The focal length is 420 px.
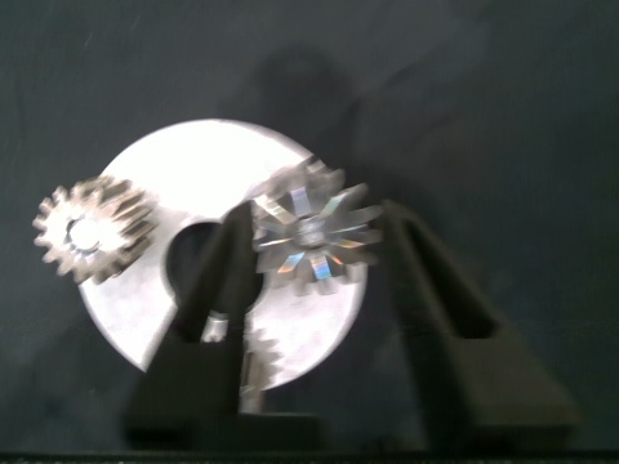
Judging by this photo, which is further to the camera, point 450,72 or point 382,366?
point 382,366

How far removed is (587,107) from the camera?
0.592 feet

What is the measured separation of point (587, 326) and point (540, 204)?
0.221 ft

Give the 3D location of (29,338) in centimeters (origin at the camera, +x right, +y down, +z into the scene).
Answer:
(-15.1, 5.7, 21.3)

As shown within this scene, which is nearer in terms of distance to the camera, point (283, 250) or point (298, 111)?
point (283, 250)

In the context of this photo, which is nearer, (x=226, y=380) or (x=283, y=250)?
(x=226, y=380)

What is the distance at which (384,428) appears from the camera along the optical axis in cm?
22.7

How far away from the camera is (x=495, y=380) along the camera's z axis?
2.88 inches

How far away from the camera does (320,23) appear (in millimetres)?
171

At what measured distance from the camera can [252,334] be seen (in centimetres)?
20.5

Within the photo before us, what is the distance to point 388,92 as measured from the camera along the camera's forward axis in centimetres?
17.8

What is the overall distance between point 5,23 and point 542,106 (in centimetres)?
23.1

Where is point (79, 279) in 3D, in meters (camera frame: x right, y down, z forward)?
(-0.100, 0.020, 0.174)

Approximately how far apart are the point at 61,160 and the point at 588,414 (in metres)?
0.29

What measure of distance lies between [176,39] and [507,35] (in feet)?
0.44

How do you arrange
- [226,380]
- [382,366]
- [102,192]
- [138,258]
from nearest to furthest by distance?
1. [226,380]
2. [102,192]
3. [138,258]
4. [382,366]

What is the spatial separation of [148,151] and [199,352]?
13.1 centimetres

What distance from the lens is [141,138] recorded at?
181mm

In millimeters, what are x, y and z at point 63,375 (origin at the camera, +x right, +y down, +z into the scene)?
(-135, 79, 220)

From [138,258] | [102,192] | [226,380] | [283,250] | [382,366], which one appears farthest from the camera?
[382,366]

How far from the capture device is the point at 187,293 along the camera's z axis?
0.286 ft

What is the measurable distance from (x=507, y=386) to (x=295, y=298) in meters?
0.13

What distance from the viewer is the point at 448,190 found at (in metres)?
0.19
